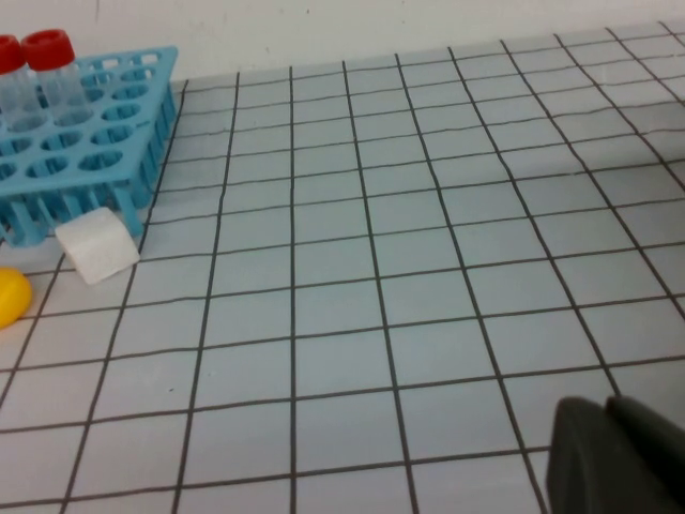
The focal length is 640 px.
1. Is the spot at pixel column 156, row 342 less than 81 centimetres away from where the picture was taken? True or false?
True
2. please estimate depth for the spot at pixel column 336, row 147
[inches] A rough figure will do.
19 inches
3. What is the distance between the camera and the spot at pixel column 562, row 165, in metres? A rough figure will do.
0.44 metres
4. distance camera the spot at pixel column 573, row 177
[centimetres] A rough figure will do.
43 centimetres
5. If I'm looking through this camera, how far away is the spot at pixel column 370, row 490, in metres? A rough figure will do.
0.27 metres
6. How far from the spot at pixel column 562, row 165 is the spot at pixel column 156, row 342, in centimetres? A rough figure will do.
29 centimetres
